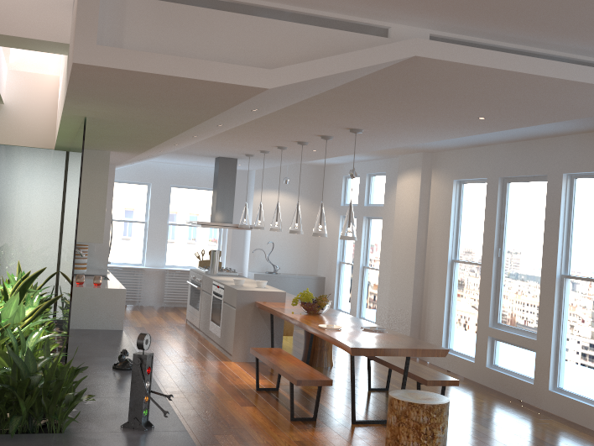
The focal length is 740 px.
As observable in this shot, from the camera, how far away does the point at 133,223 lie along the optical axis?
1311 centimetres

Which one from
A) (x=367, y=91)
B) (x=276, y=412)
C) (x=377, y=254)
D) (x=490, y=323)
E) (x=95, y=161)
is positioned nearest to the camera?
(x=367, y=91)

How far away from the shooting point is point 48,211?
328 inches

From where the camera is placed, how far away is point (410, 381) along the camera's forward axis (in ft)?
27.1

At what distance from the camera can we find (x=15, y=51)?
8247mm

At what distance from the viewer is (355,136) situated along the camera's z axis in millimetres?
7153

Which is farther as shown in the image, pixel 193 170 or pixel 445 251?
pixel 193 170

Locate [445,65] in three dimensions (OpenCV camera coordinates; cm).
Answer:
(77, -81, 382)

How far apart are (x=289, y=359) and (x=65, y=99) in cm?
355

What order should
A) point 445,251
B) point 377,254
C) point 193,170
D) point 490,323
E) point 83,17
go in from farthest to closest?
point 193,170
point 377,254
point 445,251
point 490,323
point 83,17

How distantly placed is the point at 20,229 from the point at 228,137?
254 centimetres

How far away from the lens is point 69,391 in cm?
455

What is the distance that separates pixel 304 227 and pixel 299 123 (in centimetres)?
700

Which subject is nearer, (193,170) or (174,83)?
(174,83)

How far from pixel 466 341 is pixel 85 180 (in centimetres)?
476

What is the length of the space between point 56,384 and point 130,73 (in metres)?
1.93

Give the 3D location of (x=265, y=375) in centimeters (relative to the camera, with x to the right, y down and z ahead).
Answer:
(-34, 163, 799)

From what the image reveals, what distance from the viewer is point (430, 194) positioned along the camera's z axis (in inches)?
386

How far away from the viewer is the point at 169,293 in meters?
13.1

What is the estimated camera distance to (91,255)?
10283mm

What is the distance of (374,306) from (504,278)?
3364 millimetres

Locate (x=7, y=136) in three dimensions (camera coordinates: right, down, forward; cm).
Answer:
(-317, -95, 810)

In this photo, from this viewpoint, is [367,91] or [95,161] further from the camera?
[95,161]
